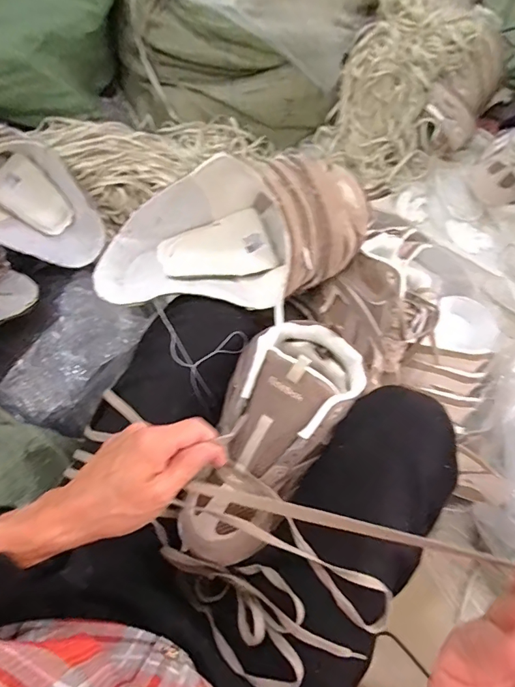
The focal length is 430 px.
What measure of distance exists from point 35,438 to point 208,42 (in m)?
0.801

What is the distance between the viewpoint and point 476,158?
0.958m

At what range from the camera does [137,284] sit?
0.501 meters

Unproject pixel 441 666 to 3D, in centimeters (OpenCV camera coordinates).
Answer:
(8.6, 15.2, 19.9)

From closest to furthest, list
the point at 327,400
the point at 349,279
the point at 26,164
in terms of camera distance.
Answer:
the point at 327,400 → the point at 349,279 → the point at 26,164

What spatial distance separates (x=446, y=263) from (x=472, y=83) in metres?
0.474

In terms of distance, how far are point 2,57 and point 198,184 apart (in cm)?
59.4

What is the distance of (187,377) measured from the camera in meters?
0.410

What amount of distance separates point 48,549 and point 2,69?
0.860 meters

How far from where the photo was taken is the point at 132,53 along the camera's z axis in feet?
3.174

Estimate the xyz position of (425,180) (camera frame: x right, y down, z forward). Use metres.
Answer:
(0.376, -0.363, 0.975)

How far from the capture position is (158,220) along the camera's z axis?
498mm

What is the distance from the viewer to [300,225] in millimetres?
447

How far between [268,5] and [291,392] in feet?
2.715

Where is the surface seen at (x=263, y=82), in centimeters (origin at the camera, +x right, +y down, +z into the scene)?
(1.2, -54.1, 91.4)

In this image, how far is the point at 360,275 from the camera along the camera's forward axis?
1.624 ft

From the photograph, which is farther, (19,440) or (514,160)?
(514,160)

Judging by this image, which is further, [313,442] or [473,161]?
[473,161]

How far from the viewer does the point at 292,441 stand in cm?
38.2

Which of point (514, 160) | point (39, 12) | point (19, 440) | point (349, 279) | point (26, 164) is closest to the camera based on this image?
point (349, 279)

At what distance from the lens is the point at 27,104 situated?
853 mm

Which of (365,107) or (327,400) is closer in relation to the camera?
(327,400)

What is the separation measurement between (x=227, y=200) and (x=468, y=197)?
0.697 meters
